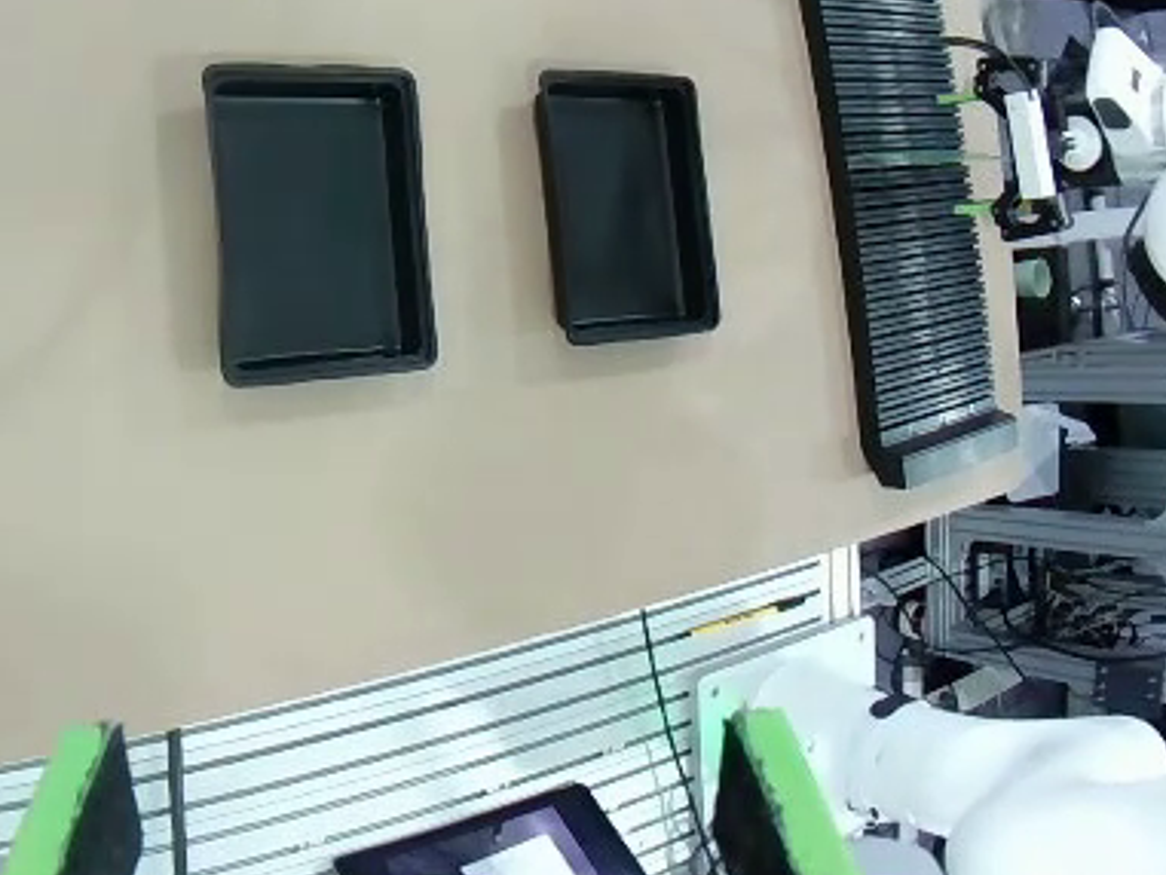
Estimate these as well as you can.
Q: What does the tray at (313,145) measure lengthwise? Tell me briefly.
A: 19.0 centimetres, roughly.
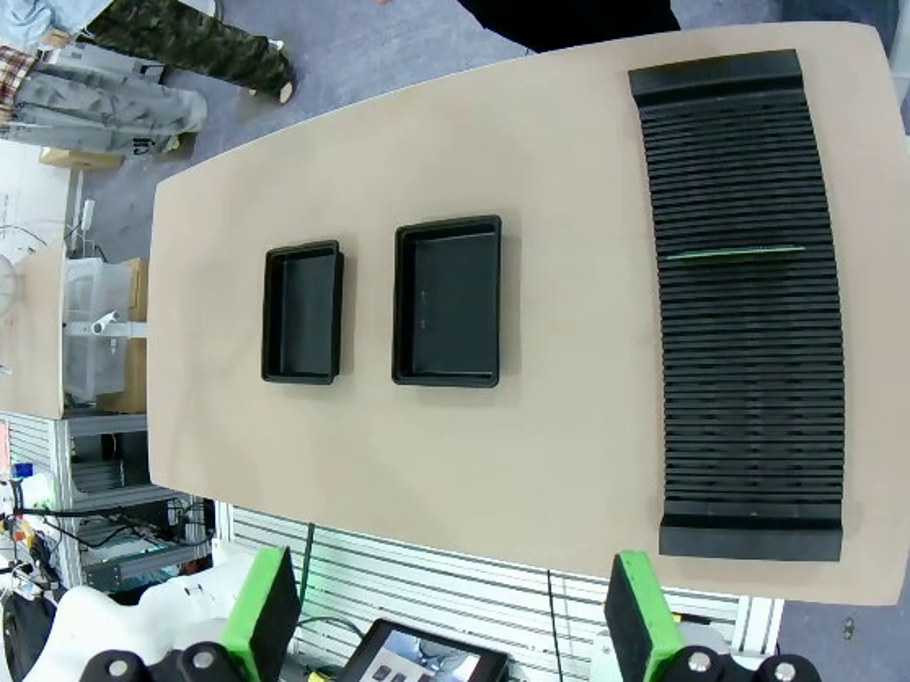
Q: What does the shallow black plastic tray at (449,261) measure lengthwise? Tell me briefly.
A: 19.0 centimetres, roughly.
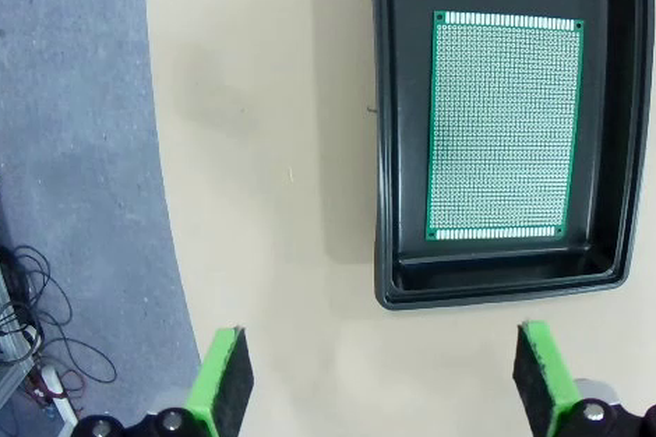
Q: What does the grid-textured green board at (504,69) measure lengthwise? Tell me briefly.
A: 11.9 centimetres, roughly.
